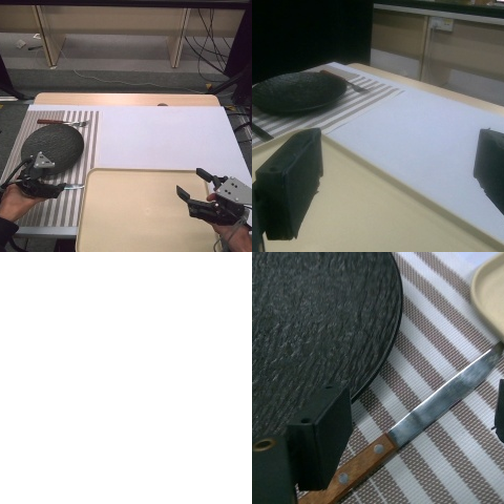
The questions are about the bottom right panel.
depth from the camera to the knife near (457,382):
16.1 centimetres
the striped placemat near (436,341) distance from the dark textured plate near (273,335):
13.1 centimetres
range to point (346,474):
15.1 centimetres
